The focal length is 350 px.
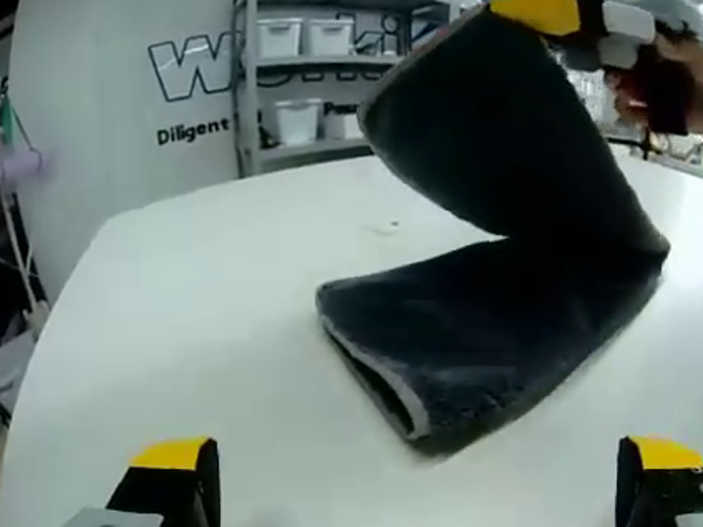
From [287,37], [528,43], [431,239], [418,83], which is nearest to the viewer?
[528,43]

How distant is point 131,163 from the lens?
204.0 cm

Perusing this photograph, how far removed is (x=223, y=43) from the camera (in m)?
2.06

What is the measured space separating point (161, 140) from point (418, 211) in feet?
7.58

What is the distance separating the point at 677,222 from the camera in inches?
17.84

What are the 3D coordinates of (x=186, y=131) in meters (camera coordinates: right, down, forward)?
(-1.205, -0.934, 2.189)

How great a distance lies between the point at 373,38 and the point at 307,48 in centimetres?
103.6

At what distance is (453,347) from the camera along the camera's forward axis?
203mm

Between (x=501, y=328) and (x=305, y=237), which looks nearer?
(x=501, y=328)

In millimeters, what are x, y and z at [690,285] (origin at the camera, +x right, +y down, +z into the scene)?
(380, 17, 259)

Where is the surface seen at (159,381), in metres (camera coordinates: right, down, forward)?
(-0.146, 0.082, 0.223)

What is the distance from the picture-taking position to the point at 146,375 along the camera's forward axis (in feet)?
0.76

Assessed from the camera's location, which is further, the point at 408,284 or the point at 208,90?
the point at 208,90

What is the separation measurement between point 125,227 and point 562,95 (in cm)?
76.8

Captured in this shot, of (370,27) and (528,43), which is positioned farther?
(370,27)

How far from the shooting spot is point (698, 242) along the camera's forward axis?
36.5cm

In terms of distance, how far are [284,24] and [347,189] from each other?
1.67 m

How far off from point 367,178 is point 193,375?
61.3 cm

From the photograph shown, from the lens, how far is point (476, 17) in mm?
145

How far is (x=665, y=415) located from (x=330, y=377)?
223mm

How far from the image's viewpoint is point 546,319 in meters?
0.22

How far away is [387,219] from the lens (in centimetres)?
48.6

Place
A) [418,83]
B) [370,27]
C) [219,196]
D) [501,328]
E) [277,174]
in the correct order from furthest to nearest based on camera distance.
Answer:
[370,27]
[277,174]
[219,196]
[501,328]
[418,83]
